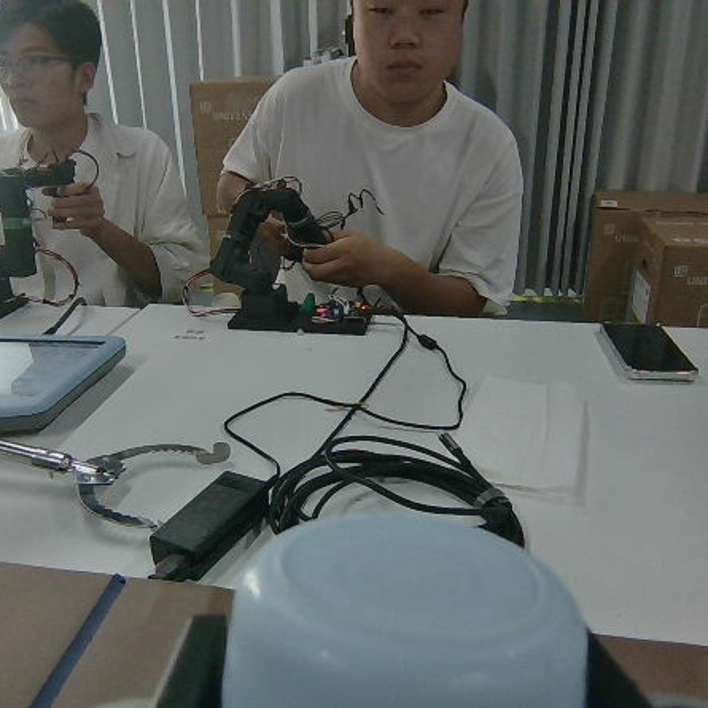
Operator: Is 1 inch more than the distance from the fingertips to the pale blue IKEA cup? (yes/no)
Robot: No
